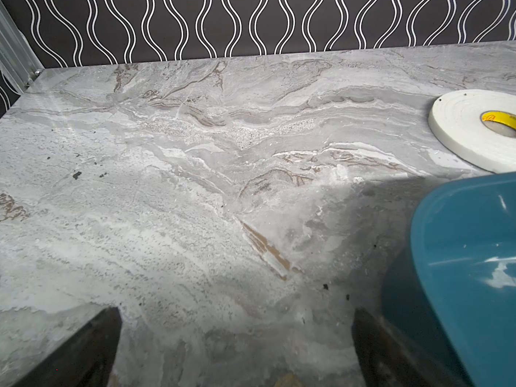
Input: In gripper-forward terms, how far away is the tray at [502, 243] from the tips? Give it in cm. Roughly is fine.
Output: 6 cm.
Input: What left/right and up/down correction puts the tape roll at [509, 129] dead ahead of the jaws? Give it in cm. Roughly is fine.
Output: 27 cm to the right / 2 cm up.
Input: gripper has to go right for the tray at [502, 243]?
Output: Yes.
